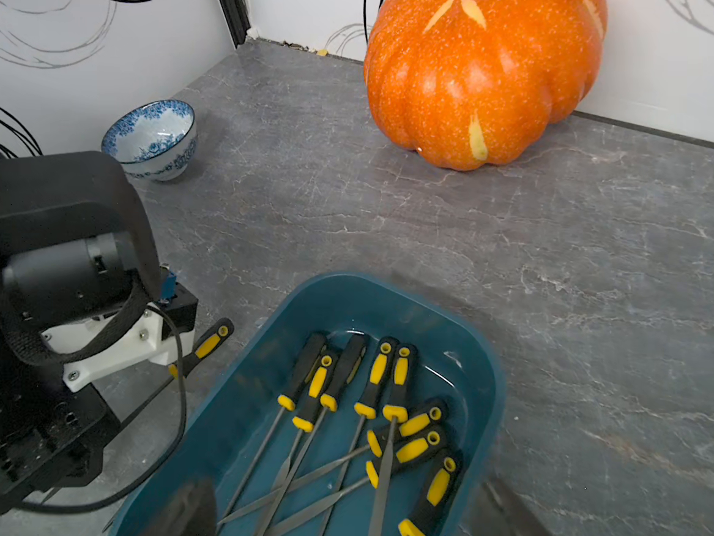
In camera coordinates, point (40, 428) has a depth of 22.0 centimeters.
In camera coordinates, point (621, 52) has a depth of 45.9 centimeters.
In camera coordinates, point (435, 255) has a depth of 39.8 centimeters.
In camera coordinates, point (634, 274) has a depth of 35.8 centimeters.
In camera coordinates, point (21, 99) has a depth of 54.5 centimeters.
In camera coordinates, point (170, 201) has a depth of 50.0 centimeters.
